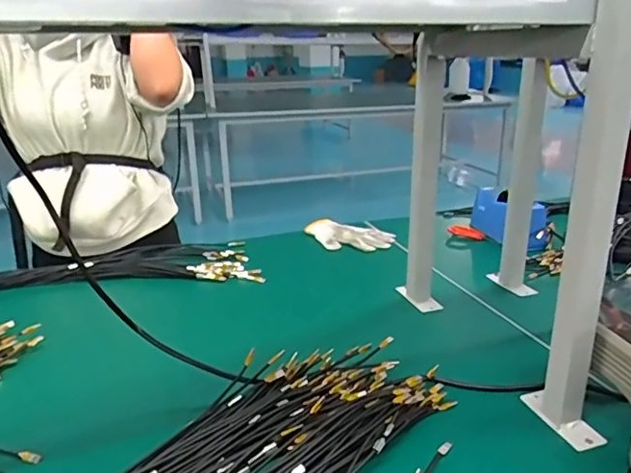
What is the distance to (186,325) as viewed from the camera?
938mm

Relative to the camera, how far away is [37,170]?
48.75 inches

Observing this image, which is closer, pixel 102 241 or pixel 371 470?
pixel 371 470

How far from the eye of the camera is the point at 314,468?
0.507 metres

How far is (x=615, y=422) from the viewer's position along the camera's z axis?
22.46 inches

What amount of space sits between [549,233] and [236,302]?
2.181 feet

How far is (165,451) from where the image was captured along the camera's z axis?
53.5cm

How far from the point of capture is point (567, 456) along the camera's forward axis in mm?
550

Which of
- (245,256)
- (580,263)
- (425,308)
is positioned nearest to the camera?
(580,263)

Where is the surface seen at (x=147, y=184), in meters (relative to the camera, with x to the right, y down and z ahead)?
(-0.388, -0.122, 1.282)

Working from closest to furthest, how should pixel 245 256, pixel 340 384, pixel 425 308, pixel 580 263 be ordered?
pixel 580 263
pixel 340 384
pixel 425 308
pixel 245 256

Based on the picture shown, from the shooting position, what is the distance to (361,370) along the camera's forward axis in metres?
0.660

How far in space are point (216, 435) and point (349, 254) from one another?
63.8cm

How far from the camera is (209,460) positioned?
540 mm

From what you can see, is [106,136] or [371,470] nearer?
[371,470]

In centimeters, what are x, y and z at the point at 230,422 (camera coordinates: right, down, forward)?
(-8.9, 19.7, 57.7)

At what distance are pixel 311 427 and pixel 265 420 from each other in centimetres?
5.0

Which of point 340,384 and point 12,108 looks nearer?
point 340,384

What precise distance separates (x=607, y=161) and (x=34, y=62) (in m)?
1.157

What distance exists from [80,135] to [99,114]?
0.059 metres

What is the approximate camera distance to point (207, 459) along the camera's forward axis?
54.1cm

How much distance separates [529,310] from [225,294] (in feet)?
1.726

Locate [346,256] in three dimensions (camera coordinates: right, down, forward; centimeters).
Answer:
(6.8, 4.3, 115.3)
